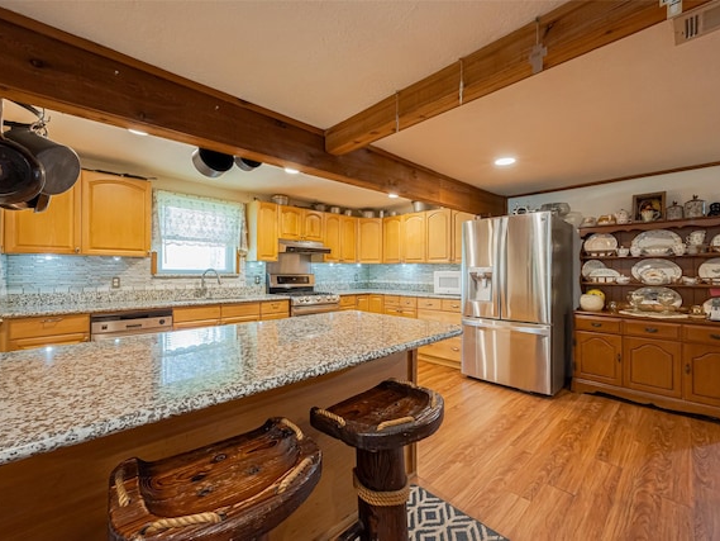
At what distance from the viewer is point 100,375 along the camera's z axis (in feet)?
3.29

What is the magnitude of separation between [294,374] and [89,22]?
4.93ft

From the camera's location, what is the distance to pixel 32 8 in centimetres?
117

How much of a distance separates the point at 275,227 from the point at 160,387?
3.66m

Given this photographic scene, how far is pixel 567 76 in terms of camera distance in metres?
1.67

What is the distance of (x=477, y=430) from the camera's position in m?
2.65

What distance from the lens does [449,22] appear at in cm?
127

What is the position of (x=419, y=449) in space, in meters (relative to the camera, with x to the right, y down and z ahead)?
(0.43, 1.28, 2.40)

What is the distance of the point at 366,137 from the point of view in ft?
6.57

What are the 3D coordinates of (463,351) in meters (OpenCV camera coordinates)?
(1.20, 0.94, 3.86)

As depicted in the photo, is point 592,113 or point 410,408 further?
point 592,113

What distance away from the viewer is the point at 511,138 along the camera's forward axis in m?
2.44

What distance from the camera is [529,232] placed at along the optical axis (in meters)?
3.33

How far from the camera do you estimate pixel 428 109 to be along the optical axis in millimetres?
1660

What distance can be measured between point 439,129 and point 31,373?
7.78ft

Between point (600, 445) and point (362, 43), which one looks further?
point (600, 445)

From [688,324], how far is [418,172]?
2633mm

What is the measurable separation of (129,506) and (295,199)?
4.44m

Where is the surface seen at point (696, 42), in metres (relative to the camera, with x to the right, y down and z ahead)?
(1.44, -0.98, 1.43)

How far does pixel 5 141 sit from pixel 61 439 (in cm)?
141

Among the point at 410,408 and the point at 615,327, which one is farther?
the point at 615,327

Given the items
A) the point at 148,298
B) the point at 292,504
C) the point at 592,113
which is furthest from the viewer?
the point at 148,298

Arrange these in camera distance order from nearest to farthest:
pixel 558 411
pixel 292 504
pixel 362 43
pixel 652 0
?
pixel 292 504, pixel 652 0, pixel 362 43, pixel 558 411
